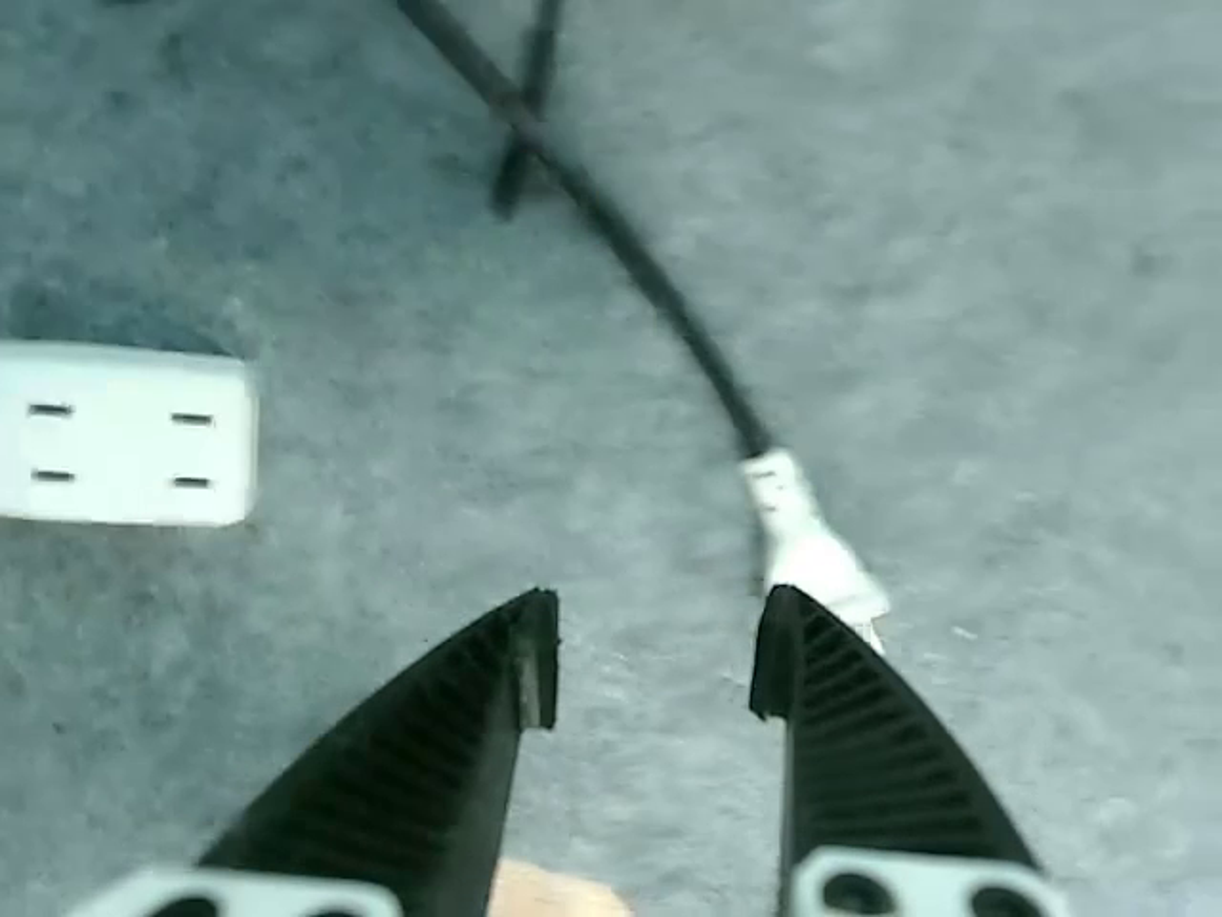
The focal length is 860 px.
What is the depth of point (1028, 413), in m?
0.177
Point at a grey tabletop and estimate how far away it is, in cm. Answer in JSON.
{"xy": [1032, 230], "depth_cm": 16.7}
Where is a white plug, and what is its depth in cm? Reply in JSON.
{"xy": [810, 539], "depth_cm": 18.0}
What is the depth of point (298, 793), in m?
0.085
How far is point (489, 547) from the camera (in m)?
0.178
